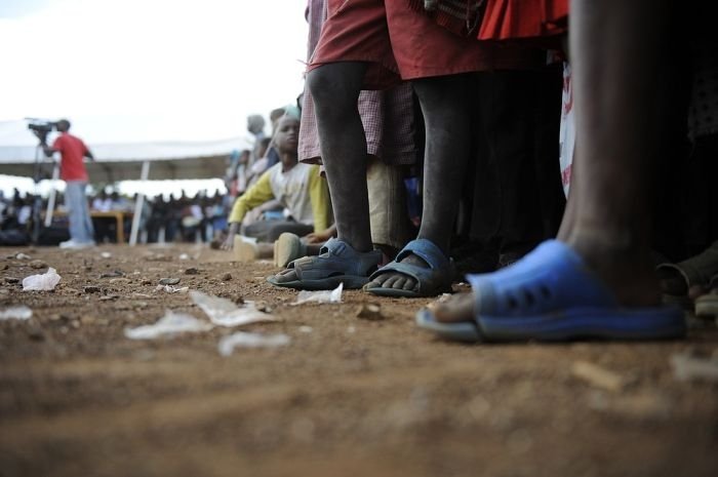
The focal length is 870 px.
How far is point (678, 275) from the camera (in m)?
1.352
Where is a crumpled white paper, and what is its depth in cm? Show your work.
Location: (168, 326)
Endpoints: (125, 333), (210, 324)
Apparent size = sqrt((210 - 125)^2 + (333 - 324)^2) = 85 px
Physical size: about 10.8 cm
Depth = focal length * physical size / apparent size = 870 * 10.8 / 85 = 110.5 cm
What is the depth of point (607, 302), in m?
1.015
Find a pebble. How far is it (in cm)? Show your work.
Location: (598, 375)
Endpoints: (571, 366), (624, 386)
Apparent size = sqrt((624 - 571)^2 + (386 - 366)^2) = 57 px
Physical size: about 5.7 cm
Depth = focal length * physical size / apparent size = 870 * 5.7 / 57 = 87.0 cm
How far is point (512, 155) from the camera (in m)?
1.744
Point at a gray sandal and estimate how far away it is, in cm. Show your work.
Location: (331, 268)
Endpoints: (267, 280), (381, 259)
Apparent size = sqrt((381 - 267)^2 + (280 - 259)^2) = 116 px
Physical size: about 20.7 cm
Depth = focal length * physical size / apparent size = 870 * 20.7 / 116 = 155.2 cm
